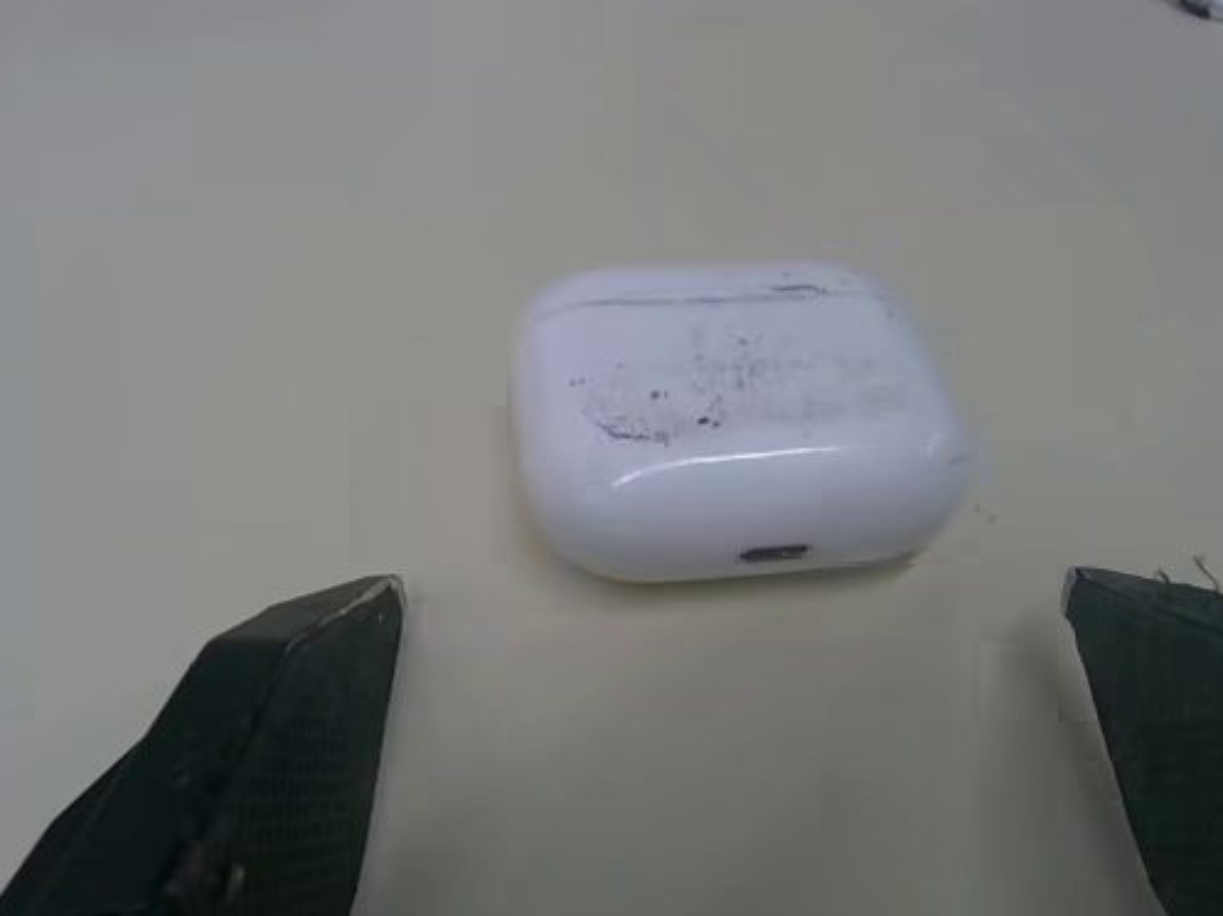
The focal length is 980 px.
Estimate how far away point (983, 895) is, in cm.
9.2
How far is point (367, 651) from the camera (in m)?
0.087
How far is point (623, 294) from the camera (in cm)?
11.3
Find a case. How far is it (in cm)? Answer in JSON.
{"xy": [734, 422], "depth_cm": 10.2}
